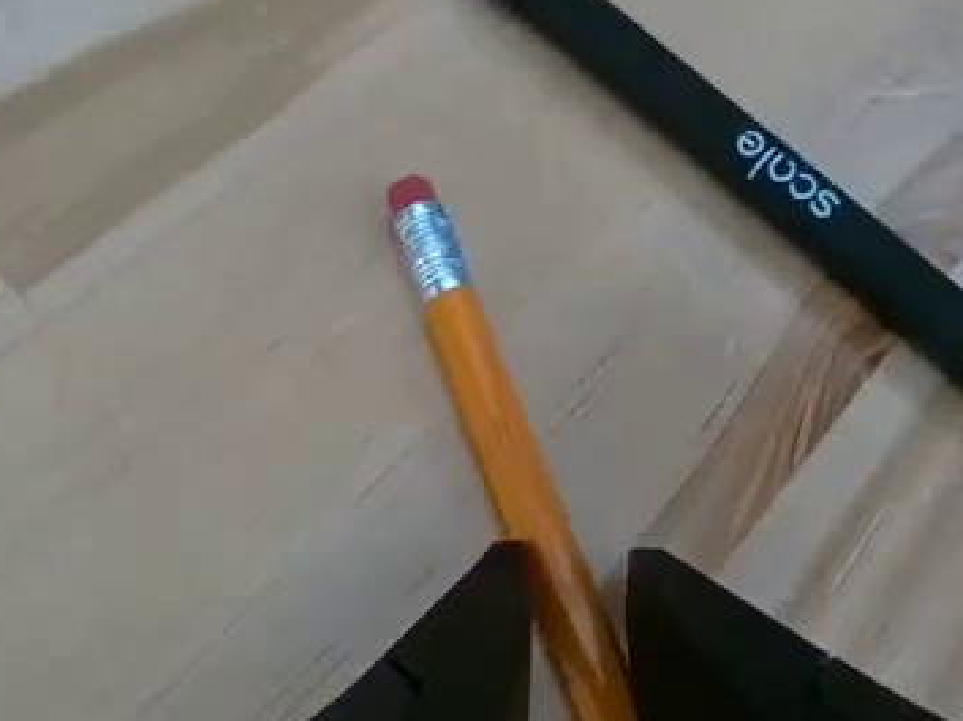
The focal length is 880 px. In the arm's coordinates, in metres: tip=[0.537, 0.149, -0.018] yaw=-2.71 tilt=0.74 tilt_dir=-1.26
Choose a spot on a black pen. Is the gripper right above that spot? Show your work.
Black pen: at (812, 202)
Where the gripper would land: (585, 585)
Error right in the picture: about 0.025 m
Error up in the picture: about 0.042 m
Picture right, in the arm's axes = (cos(yaw), sin(yaw)) = (cos(-2.71), sin(-2.71)) = (-0.908, -0.418)
Picture up, in the arm's axes = (-sin(yaw), cos(yaw)) = (0.418, -0.908)
Move = error right * picture right + error up * picture up = 0.025 * (-0.908, -0.418) + 0.042 * (0.418, -0.908) = (-0.005, -0.049) m
Goal = tip + move = (0.537, 0.149) + (-0.005, -0.049) = (0.532, 0.100) m
Distance to move = sqrt((-0.005)^2 + (-0.049)^2) = 0.049 m
Lined up (within 0.02 m)? 0.049 >= 0.02, so no
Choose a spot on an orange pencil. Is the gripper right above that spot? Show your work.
Orange pencil: at (480, 393)
Where the gripper would land: (585, 585)
Error right in the picture: about -0.014 m
Error up in the picture: about 0.017 m
Picture right, in the arm's axes = (cos(yaw), sin(yaw)) = (cos(-2.71), sin(-2.71)) = (-0.908, -0.418)
Picture up, in the arm's axes = (-sin(yaw), cos(yaw)) = (0.418, -0.908)
Move = error right * picture right + error up * picture up = -0.014 * (-0.908, -0.418) + 0.017 * (0.418, -0.908) = (0.020, -0.010) m
Goal = tip + move = (0.537, 0.149) + (0.020, -0.010) = (0.557, 0.139) m
Distance to move = sqrt(0.020^2 + (-0.010)^2) = 0.022 m
Lined up (within 0.02 m)? 0.022 >= 0.02, so no
